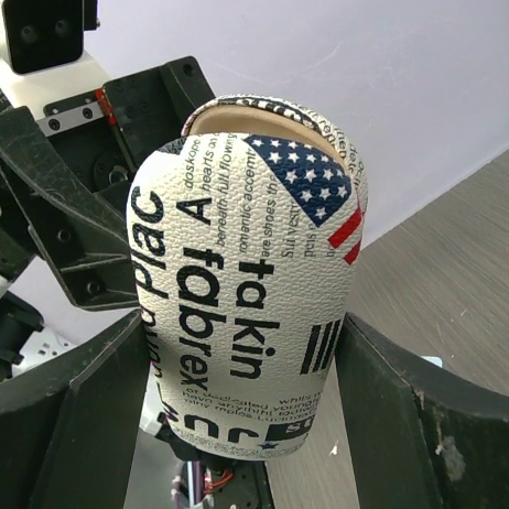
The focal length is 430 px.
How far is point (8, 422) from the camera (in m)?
0.06
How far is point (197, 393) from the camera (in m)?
0.14
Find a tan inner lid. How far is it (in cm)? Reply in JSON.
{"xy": [228, 118], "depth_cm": 10.4}
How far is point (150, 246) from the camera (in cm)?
10.6
